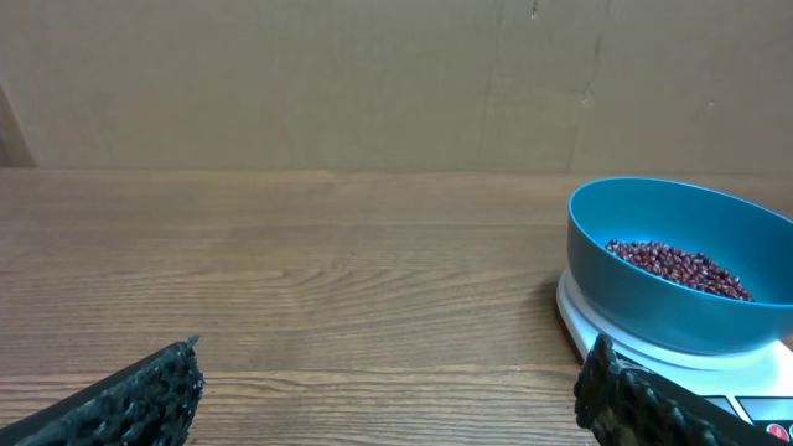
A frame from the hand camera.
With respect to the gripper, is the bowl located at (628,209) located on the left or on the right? Right.
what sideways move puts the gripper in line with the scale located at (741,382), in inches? 9.0 inches right.
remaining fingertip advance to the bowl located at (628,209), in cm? Approximately 25.9 centimeters.
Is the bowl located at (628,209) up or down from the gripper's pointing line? Down.
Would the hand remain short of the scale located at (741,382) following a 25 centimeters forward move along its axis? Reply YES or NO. NO.
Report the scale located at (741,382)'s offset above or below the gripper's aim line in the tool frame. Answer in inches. 5.5 inches down.
